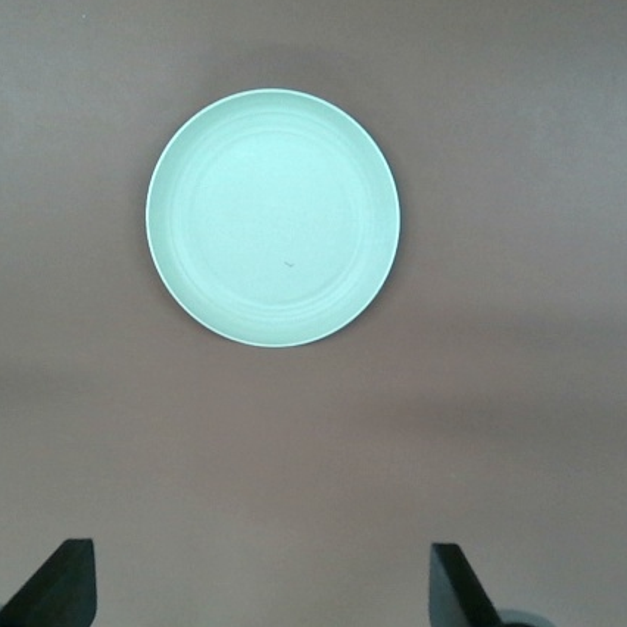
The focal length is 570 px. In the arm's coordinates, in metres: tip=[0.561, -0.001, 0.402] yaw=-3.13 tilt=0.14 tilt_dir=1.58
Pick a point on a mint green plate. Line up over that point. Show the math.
Mint green plate: pixel (273, 218)
Going straight down, the gripper lands at: (289, 305)
Gap right in the picture ≈ -0.014 m
Gap up in the picture ≈ 0.081 m
Picture right, in the arm's axes = (cos(yaw), sin(yaw)) = (cos(-3.13), sin(-3.13)) = (-1.000, -0.012)
Picture up, in the arm's axes = (-sin(yaw), cos(yaw)) = (0.012, -1.000)
Move = gap right × picture right + gap up × picture up = -0.014 × (-1.000, -0.012) + 0.081 × (0.012, -1.000) = (0.015, -0.081) m
New position = tip + move = (0.561, -0.001) + (0.015, -0.081) = (0.576, -0.082) m
Distance to move = √(0.015² + (-0.081)²) = 0.082 m
Lined up already (within 0.02 m)? 0.082 ≥ 0.02, so no
